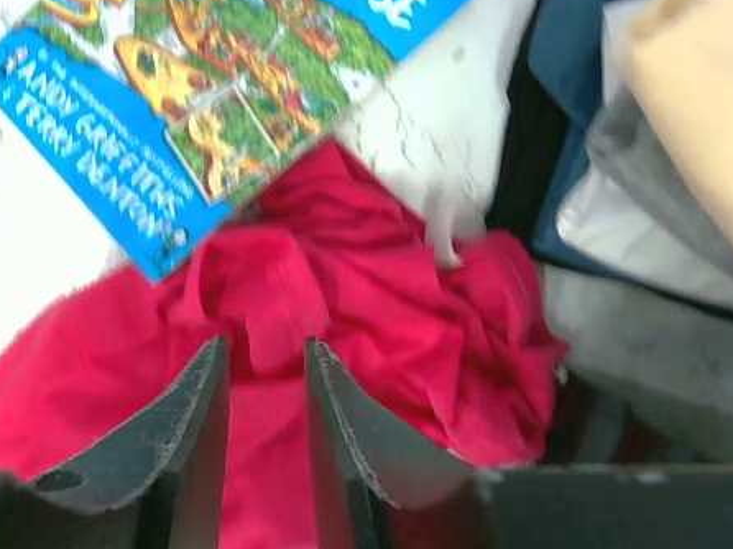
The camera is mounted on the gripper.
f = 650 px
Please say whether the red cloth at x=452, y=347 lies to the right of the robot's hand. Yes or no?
Yes
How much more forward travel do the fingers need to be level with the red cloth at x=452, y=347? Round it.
Roughly 7 cm ahead of the tips.
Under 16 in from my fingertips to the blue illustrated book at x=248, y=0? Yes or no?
Yes
